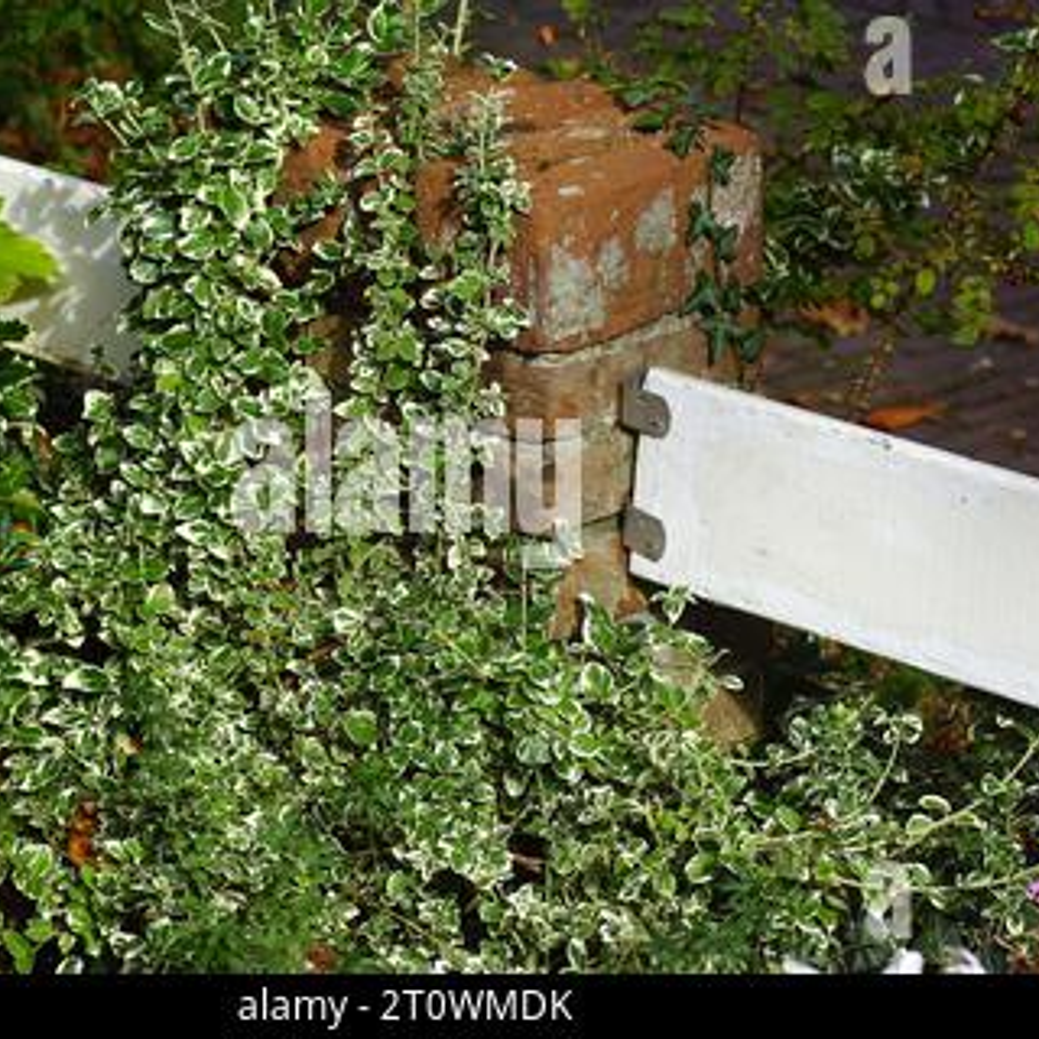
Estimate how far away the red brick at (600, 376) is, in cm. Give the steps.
Edge pixels: (509, 414), (734, 367)
True span ≈ 34.8 cm
Span in the image = √((734 − 509)² + (414 − 367)²) = 230 px
Focal length ≈ 2850 px
Depth = focal length × true span ÷ span in the image = 2850 × 34.8 ÷ 230 = 431.2 cm
